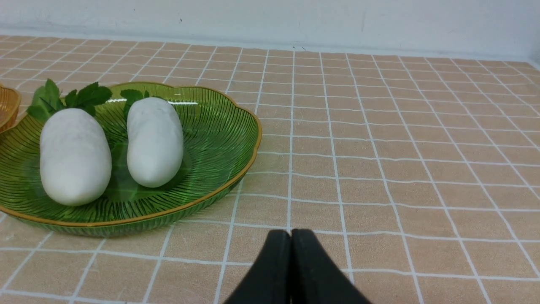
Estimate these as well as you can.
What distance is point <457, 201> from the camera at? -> 365 mm.
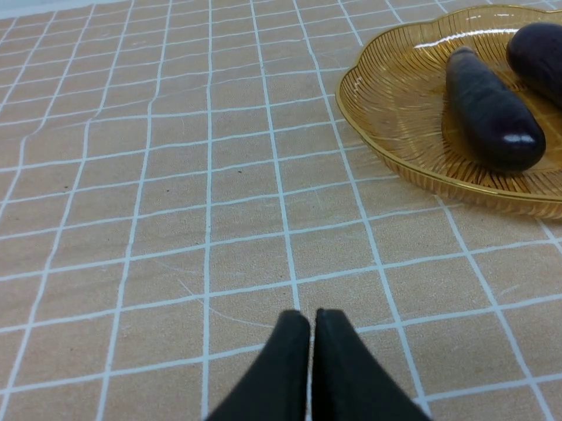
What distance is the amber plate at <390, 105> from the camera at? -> 399 mm.
